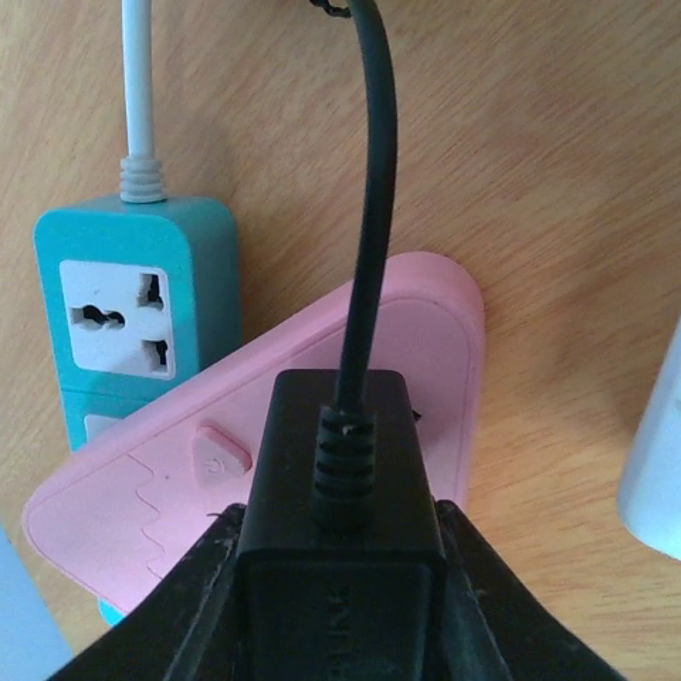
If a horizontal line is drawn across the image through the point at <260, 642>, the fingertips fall above it.
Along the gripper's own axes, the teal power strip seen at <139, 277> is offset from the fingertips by 5.3 cm to the left, 2.4 cm up and 6.3 cm forward.
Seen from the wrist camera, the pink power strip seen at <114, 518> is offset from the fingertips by 6.0 cm to the left.
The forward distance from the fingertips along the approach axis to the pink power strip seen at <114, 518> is 3.7 cm.
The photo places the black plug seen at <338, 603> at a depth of 6.9 cm.
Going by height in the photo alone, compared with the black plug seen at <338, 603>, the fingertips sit higher.
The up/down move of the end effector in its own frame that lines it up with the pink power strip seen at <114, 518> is 3.3 cm down.
